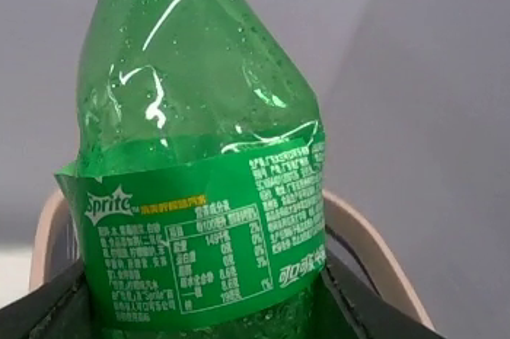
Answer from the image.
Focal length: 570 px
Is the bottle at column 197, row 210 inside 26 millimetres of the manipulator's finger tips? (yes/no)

No.

